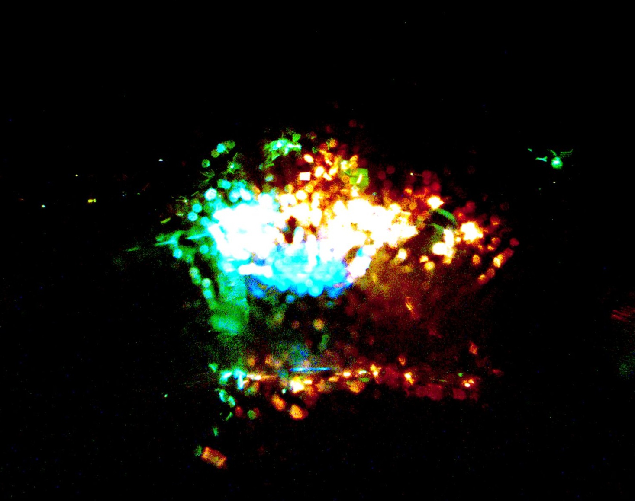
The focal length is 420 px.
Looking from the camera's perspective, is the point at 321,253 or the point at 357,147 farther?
the point at 357,147

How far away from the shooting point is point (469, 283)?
8350 mm

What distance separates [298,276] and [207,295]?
7.38ft

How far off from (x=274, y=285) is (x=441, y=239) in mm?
5462

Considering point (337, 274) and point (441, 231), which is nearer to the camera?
point (337, 274)

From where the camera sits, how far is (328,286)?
626cm

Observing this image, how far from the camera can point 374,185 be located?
46.0 meters

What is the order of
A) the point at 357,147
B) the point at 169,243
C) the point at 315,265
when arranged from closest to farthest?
the point at 315,265 → the point at 169,243 → the point at 357,147

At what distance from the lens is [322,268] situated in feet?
20.5

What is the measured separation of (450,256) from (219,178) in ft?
30.2

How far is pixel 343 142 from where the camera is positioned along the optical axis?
161 ft

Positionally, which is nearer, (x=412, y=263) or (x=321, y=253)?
(x=321, y=253)

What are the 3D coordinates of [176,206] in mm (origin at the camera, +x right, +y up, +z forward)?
(-10820, 3309, 32074)

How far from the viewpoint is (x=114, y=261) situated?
42.0 feet

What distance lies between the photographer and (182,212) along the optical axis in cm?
3423

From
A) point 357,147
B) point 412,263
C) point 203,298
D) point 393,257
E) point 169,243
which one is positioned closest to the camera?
point 203,298

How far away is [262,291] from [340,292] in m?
1.16

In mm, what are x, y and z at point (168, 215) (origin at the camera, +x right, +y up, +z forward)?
(-11361, 2666, 32023)

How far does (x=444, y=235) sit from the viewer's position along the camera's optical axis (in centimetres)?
1029

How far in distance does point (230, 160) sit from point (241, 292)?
10.4 meters

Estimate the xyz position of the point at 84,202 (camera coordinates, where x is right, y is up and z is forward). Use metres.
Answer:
(-10.50, 2.14, 18.84)

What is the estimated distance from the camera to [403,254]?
10.9m

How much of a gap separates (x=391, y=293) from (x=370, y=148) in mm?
43604
